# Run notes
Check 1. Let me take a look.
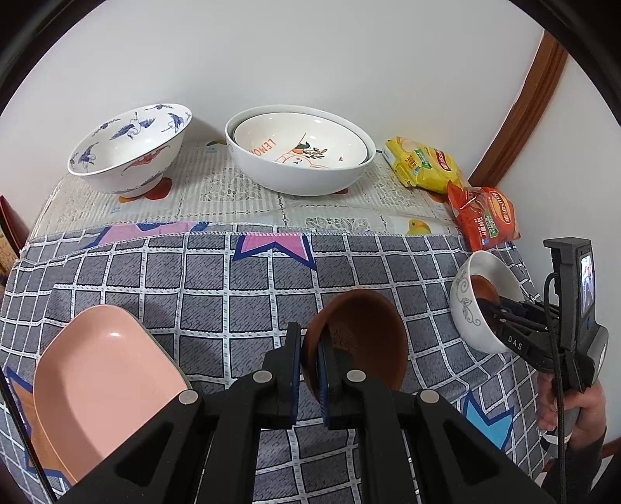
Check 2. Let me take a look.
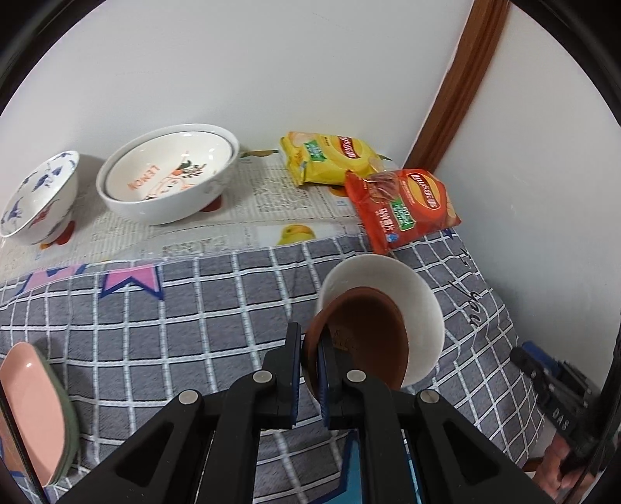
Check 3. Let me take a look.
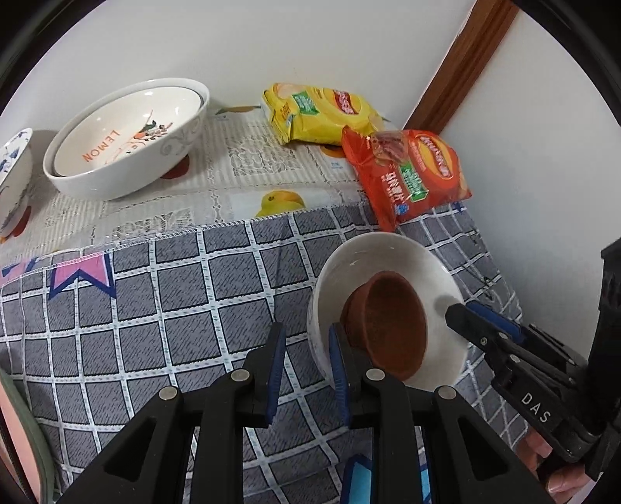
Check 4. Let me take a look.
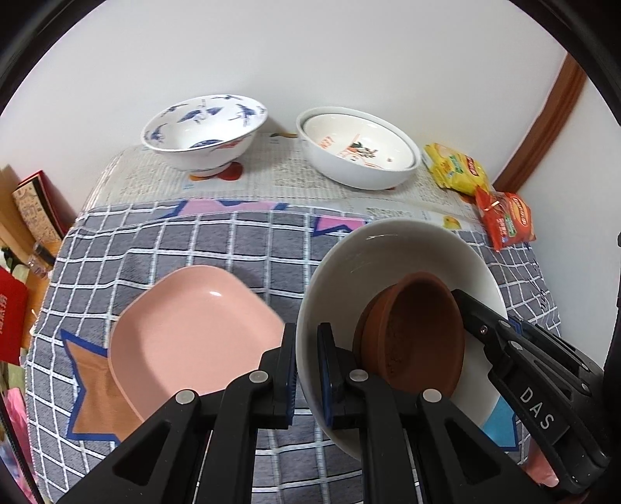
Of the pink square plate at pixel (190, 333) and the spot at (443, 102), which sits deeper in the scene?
The spot at (443, 102)
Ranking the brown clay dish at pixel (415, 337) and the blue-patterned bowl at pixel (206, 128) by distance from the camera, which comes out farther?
The blue-patterned bowl
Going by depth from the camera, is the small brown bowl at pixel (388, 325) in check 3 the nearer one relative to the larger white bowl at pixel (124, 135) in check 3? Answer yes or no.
Yes
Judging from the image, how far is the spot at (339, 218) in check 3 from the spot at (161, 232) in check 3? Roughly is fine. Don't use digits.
Sixteen centimetres
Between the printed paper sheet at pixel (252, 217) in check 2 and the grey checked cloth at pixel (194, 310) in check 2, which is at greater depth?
The printed paper sheet
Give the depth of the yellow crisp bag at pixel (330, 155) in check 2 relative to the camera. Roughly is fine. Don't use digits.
Thirty-three centimetres
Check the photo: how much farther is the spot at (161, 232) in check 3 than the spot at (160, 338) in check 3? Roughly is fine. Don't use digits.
Three centimetres
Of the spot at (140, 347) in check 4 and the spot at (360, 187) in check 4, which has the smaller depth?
The spot at (140, 347) in check 4
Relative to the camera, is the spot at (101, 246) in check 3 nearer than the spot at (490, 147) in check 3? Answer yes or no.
Yes
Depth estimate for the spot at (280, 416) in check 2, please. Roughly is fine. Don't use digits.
Six centimetres
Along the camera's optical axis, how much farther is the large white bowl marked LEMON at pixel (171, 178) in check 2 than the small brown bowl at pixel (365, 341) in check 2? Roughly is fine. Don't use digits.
Fifteen centimetres
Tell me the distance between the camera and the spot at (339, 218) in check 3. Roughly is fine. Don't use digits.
Twenty-two centimetres
